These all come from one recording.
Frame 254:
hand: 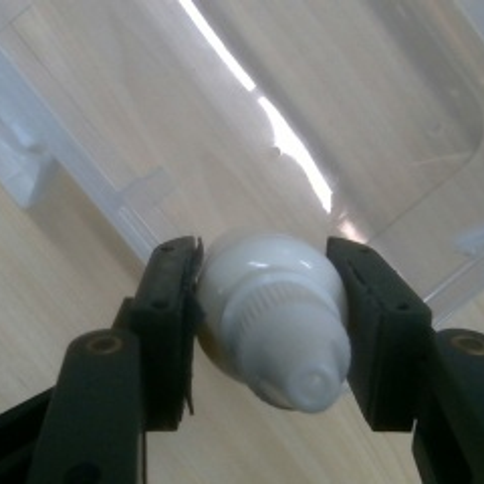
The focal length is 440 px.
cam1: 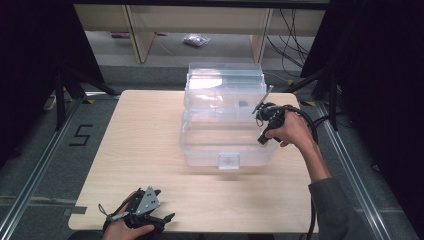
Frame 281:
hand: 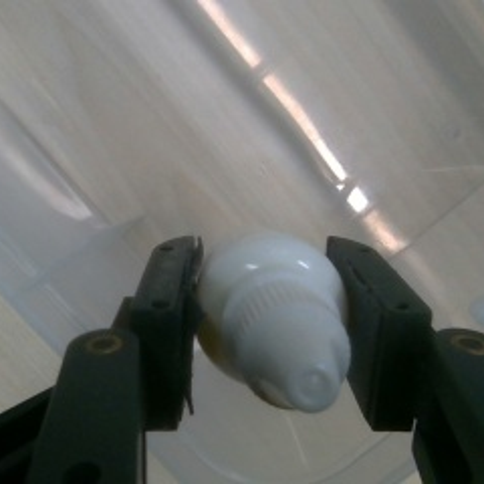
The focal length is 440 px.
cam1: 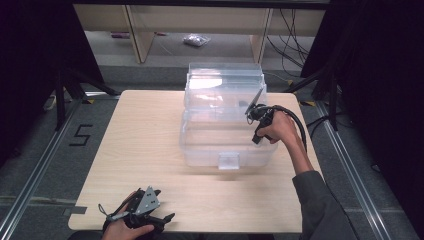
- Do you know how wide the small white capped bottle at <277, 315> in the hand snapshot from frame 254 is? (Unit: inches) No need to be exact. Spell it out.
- One inch
